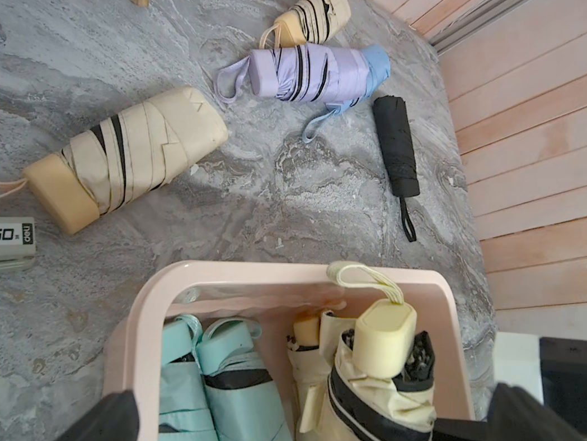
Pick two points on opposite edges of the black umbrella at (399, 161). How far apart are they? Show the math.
Real span ≈ 21.6 cm
Edges: (386, 96), (415, 240)
Apparent span = sqrt((415 - 386)^2 + (240 - 96)^2) = 147 px
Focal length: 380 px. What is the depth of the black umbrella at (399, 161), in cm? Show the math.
Depth = focal length * real span / apparent span = 380 * 21.6 / 147 = 55.8 cm
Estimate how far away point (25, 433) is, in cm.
23.8
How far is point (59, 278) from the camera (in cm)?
27.2
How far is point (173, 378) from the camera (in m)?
0.270
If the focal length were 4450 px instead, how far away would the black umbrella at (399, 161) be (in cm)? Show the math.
Depth = focal length * real span / apparent span = 4450 * 21.6 / 147 = 653.9 cm
